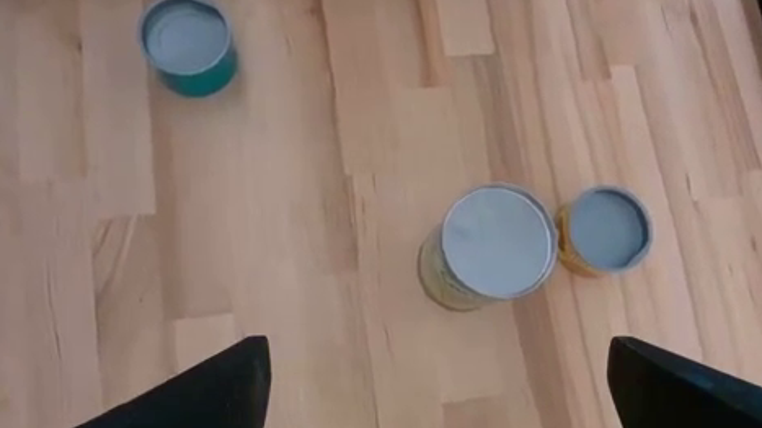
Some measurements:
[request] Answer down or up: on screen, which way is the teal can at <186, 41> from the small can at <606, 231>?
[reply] up
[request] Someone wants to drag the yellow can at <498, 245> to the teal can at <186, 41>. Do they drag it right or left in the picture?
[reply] left
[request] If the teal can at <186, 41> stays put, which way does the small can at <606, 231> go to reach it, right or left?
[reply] left
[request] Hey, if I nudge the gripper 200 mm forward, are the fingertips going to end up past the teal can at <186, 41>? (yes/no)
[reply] no
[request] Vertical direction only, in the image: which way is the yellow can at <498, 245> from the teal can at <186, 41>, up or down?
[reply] down
